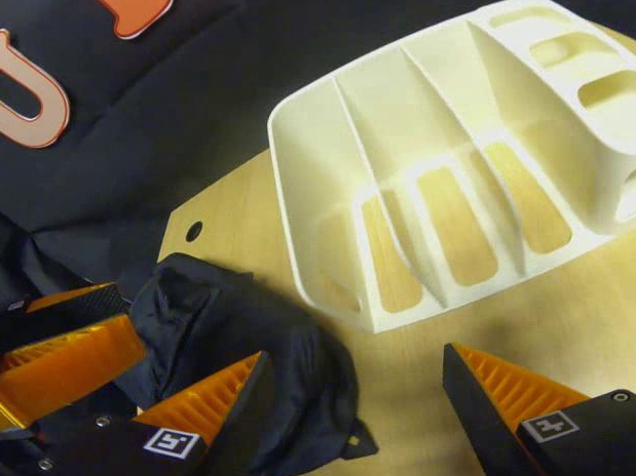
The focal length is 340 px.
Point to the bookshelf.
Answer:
[475, 158]

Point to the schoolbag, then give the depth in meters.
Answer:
[228,334], 0.357 meters

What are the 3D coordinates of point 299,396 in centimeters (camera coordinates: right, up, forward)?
(-2.0, -17.5, 28.8)

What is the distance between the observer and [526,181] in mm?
306

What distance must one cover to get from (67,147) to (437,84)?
0.722 metres

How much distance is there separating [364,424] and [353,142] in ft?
1.154

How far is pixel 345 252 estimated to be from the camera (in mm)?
346

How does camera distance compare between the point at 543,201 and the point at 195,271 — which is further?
the point at 195,271

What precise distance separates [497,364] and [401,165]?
33.9cm

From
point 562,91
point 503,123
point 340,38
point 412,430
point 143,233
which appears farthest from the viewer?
point 143,233

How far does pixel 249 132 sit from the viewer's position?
60.6 centimetres

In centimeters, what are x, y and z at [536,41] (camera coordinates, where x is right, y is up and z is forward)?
(19.1, 19.5, 19.4)

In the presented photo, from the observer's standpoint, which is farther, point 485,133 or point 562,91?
point 485,133

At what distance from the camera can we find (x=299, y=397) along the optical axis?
0.288 metres

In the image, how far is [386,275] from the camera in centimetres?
35.7

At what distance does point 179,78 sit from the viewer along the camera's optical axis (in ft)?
1.548

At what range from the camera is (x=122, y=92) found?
0.471 m

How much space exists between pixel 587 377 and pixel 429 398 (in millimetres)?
148

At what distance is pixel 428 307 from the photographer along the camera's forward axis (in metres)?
0.312
